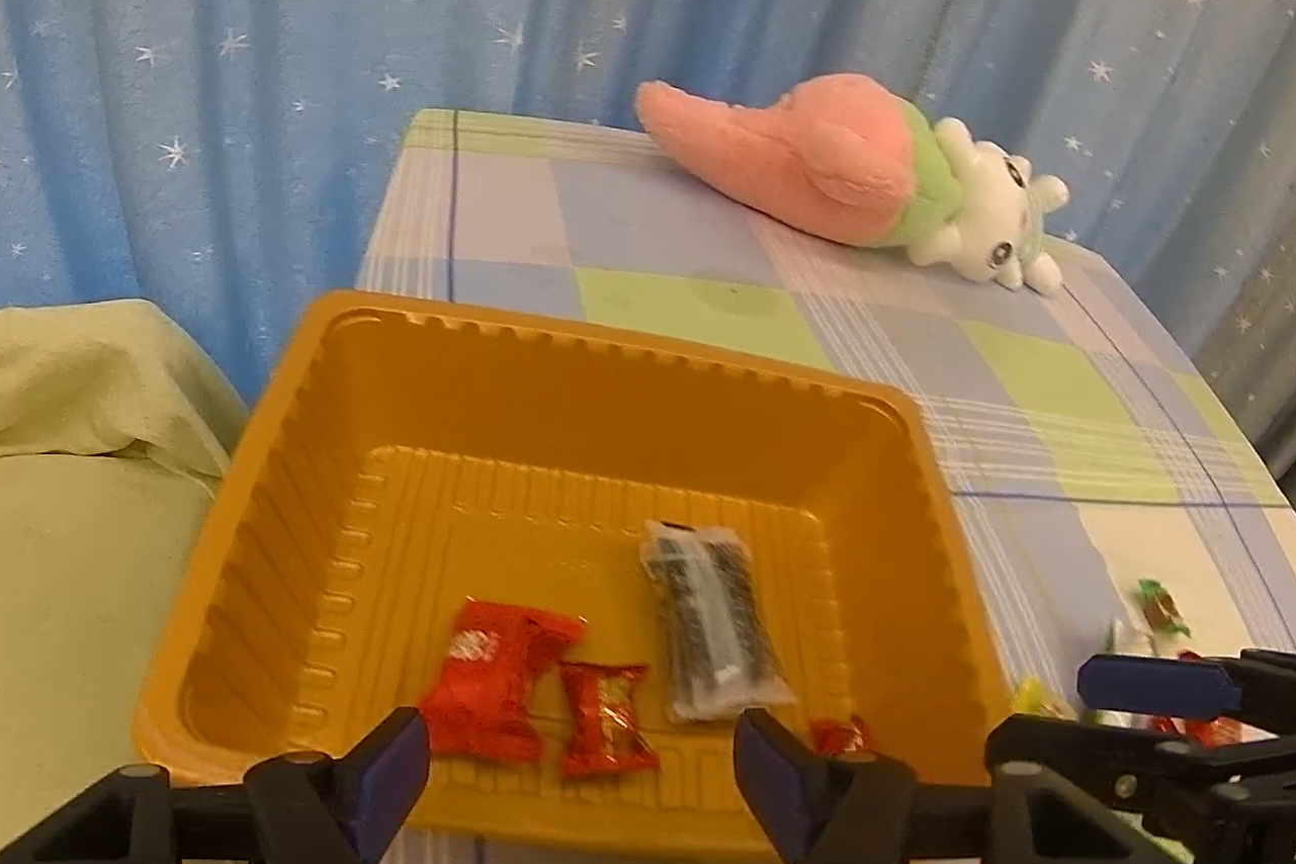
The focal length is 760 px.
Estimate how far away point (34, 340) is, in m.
0.59
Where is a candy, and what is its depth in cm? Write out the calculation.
Position in the image: (605, 741)
Endpoints: (607, 666), (609, 772)
Size in pixels = √((609 - 607)² + (772 - 666)²) = 106 px
Real size ≈ 3.7 cm
Depth = focal length × real size / size in pixels = 760 × 3.7 / 106 = 26.5 cm
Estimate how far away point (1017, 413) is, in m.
0.45
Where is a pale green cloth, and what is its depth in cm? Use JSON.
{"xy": [4, 481], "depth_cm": 65.5}
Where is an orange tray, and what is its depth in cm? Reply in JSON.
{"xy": [426, 457], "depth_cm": 33.2}
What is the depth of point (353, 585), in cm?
28.5
